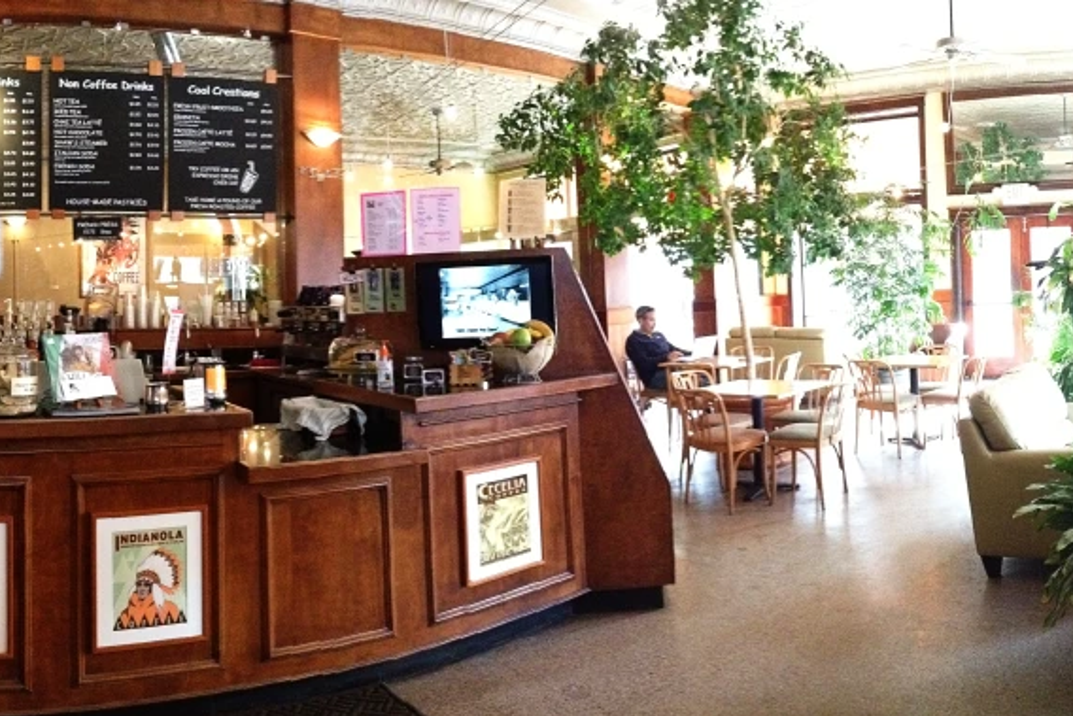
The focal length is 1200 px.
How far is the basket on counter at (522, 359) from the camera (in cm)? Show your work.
Opposite edges: (490, 359), (554, 349)
True span ≈ 25.3 cm
Span in pixels = √((554 − 490)² + (359 − 349)²) = 65 px
Depth = focal length × true span / span in pixels = 1200 × 25.3 / 65 = 467.1 cm
